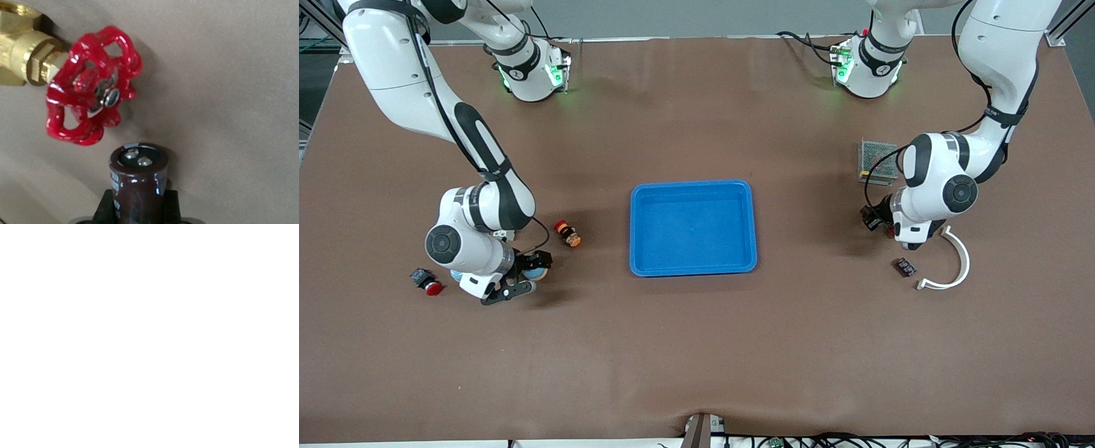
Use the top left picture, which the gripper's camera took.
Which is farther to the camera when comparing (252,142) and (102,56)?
(252,142)

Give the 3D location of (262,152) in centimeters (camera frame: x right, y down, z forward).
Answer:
(5.9, 2.1, 14.2)

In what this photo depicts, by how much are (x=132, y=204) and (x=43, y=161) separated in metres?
0.07

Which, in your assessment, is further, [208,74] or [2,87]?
[2,87]

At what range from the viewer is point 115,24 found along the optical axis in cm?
12.9

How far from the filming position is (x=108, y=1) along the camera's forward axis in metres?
0.13

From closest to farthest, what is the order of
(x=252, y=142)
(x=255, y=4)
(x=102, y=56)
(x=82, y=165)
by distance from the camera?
(x=102, y=56) < (x=255, y=4) < (x=252, y=142) < (x=82, y=165)

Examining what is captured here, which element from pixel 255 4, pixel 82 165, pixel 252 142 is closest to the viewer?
pixel 255 4

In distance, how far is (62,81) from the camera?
0.09 m

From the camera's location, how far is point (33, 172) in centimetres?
17.3

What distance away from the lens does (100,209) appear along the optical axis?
13.8 centimetres

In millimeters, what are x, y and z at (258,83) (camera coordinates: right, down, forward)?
(52, -13, 129)

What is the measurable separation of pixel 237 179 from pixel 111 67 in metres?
0.10

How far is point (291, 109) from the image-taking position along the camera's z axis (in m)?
0.13

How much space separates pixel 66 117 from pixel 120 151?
0.04m

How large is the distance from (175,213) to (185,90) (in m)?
0.06

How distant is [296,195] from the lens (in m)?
0.15

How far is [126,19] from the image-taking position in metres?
0.13

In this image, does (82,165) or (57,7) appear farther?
(82,165)

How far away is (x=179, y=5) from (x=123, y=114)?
0.06 m

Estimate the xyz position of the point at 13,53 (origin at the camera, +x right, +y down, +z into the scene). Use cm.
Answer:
(-5.7, -2.5, 11.6)

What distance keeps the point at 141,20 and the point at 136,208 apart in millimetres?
88

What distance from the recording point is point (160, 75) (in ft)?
0.44
